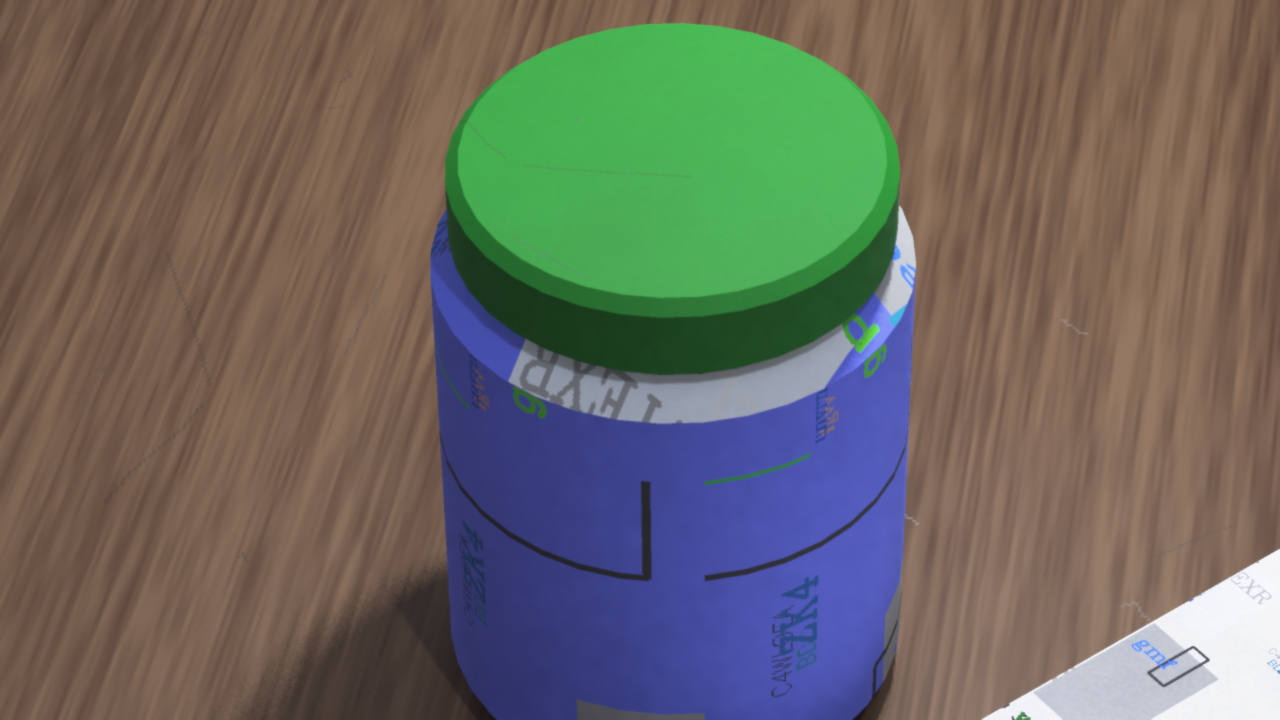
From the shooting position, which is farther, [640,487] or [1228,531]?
[1228,531]

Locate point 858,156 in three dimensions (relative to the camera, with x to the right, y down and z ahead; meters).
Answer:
(0.032, -0.030, 0.625)

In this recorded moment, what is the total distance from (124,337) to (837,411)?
17.8 cm

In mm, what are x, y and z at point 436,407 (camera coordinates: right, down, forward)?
(-36, 8, 737)

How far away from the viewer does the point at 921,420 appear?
2.407ft

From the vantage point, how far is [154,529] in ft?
2.348

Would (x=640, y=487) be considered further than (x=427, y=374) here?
No

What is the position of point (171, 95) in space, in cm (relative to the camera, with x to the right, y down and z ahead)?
(-8.9, -5.0, 80.2)

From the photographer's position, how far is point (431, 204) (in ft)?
2.552

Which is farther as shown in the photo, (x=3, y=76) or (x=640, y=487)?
(x=3, y=76)

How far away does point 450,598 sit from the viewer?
0.680 metres

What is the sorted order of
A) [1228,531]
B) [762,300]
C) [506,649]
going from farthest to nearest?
[1228,531]
[506,649]
[762,300]

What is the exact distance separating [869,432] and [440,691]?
96 mm

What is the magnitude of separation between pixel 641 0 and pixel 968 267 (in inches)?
3.91

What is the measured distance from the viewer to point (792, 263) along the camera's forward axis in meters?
0.607

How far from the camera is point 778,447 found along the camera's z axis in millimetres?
619

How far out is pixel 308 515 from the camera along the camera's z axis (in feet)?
2.355

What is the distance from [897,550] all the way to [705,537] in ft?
0.163

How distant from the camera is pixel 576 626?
64.5cm

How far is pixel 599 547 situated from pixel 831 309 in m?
0.052

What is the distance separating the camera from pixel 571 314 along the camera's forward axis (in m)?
0.606

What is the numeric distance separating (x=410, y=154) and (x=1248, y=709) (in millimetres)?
207

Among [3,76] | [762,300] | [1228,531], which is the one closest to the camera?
[762,300]
